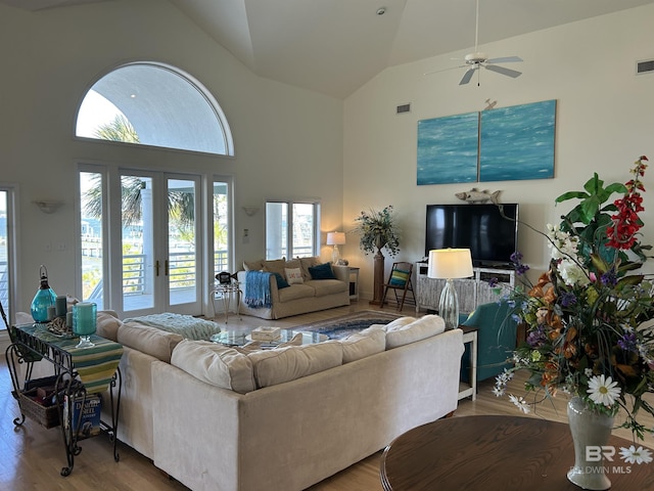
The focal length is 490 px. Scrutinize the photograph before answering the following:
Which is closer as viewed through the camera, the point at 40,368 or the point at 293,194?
the point at 40,368

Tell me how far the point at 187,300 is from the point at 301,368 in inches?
205

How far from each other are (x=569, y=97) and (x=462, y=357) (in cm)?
465

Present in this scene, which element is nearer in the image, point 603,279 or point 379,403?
point 603,279

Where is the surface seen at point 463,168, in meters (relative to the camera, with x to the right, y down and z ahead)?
(2.24, -1.27, 8.14)

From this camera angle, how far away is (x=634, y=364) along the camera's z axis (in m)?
1.32

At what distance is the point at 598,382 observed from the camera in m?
1.26

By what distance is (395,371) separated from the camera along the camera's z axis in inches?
127

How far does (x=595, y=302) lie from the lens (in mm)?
1312

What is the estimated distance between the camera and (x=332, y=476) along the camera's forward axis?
3016 mm

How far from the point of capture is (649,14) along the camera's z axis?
6324mm

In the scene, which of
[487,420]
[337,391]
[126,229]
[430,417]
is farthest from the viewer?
[126,229]

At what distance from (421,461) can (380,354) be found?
62.0 inches

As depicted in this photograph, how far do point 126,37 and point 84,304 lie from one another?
475 centimetres

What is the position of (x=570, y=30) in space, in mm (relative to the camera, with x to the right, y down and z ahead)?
(3429, -3027, 6965)

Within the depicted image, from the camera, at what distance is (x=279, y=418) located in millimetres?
2523

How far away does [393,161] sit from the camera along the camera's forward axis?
9.08 m

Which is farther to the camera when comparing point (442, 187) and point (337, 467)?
point (442, 187)

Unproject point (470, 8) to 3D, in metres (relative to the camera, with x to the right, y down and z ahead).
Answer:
(2.05, -3.38, 7.06)

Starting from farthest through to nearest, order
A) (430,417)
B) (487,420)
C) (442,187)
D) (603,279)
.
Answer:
(442,187) → (430,417) → (487,420) → (603,279)

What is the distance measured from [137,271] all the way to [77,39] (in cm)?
303

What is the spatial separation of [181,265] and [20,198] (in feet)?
7.68

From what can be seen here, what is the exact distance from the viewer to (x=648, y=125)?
6.40m
